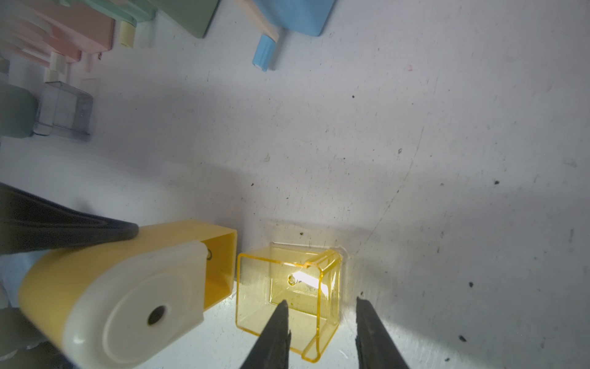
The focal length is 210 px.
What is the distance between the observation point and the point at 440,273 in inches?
4.40

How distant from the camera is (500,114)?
4.13 inches

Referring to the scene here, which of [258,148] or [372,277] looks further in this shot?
[258,148]

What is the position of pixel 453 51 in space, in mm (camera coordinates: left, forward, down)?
(-83, 114, -71)

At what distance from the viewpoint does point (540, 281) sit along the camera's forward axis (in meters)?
0.097

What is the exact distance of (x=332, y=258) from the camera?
13.0 cm

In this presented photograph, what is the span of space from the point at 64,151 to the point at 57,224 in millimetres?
268

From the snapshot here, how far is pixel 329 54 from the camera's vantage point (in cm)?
14.1

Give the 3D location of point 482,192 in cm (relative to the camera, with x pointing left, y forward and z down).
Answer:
(-9.3, 10.6, 0.2)

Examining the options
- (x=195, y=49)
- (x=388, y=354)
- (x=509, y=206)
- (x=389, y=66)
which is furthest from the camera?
(x=195, y=49)

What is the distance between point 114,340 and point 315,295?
102mm

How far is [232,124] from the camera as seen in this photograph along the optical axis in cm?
17.0

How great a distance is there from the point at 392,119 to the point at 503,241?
3.20 inches

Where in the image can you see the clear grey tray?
(63, 113)

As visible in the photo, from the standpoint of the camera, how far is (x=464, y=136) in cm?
11.0

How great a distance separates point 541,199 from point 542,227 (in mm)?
12

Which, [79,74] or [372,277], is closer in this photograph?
[372,277]

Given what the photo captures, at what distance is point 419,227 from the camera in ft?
0.382
